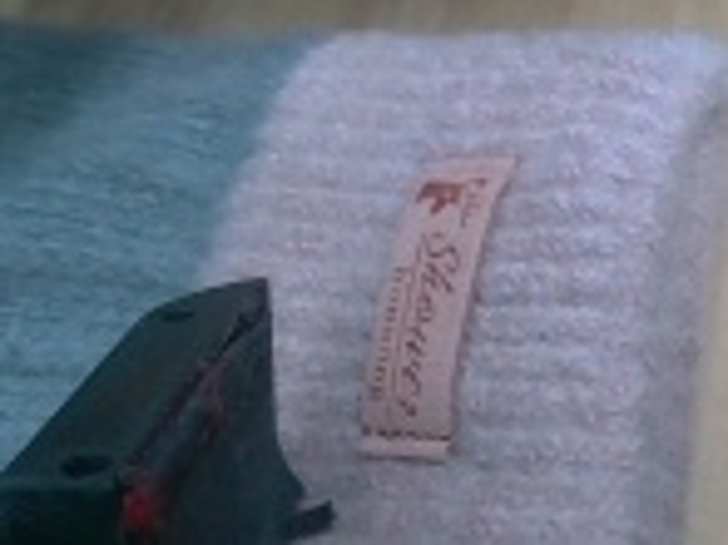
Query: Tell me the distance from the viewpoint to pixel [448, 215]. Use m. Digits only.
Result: 0.109
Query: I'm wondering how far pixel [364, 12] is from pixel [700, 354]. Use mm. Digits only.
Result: 84
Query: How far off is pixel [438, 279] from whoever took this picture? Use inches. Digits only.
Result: 4.1
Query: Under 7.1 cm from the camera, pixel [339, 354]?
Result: no
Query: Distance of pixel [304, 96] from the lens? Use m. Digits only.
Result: 0.151
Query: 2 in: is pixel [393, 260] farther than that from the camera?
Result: yes
